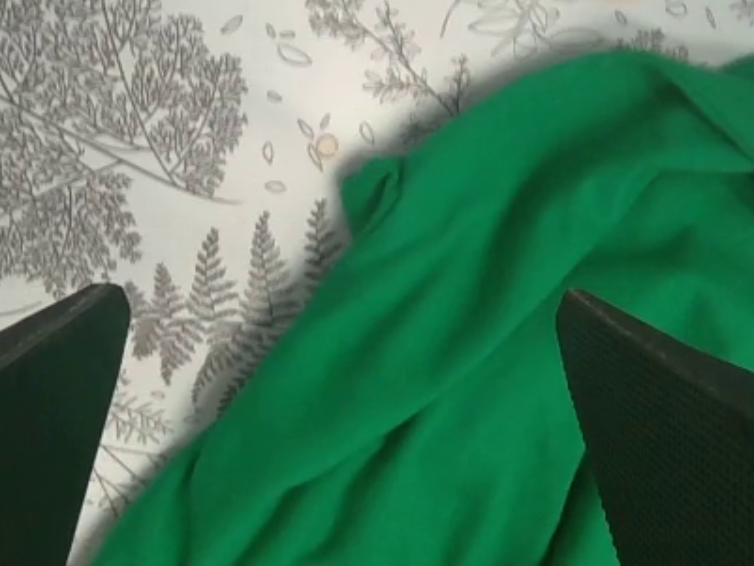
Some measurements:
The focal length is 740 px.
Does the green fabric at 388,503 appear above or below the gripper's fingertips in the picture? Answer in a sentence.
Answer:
The green fabric at 388,503 appears below the gripper's fingertips in the picture.
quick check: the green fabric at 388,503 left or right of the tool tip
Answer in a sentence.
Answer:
To line up with the green fabric at 388,503, the gripper must shift right.
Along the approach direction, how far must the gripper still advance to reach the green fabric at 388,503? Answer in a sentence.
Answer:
The axial distance from the jaws to the green fabric at 388,503 is 1.5 cm.
